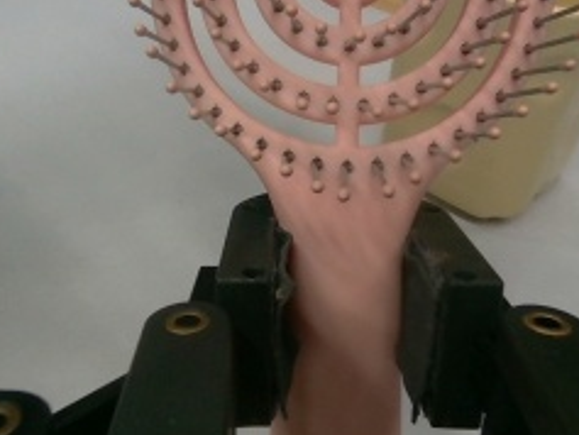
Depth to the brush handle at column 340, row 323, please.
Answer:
~83 mm
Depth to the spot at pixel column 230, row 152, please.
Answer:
~300 mm
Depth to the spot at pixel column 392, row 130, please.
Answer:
~272 mm
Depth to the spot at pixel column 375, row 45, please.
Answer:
~72 mm
